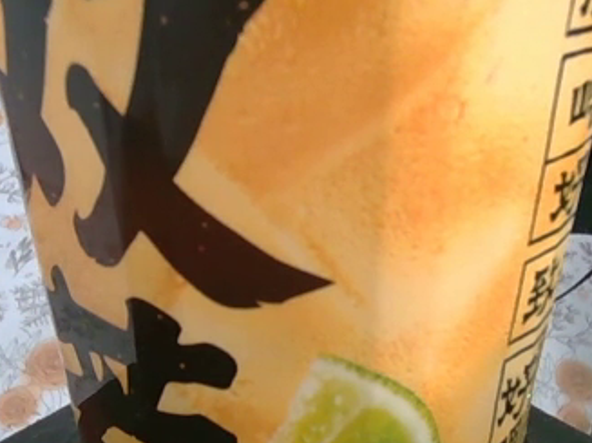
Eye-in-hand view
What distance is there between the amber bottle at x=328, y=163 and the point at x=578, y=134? Best guess: 1.0 inches.
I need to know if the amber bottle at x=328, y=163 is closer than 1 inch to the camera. no
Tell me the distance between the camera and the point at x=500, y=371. Maybe 2.9 inches.
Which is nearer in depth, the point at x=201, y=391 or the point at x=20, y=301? Looks like the point at x=201, y=391.
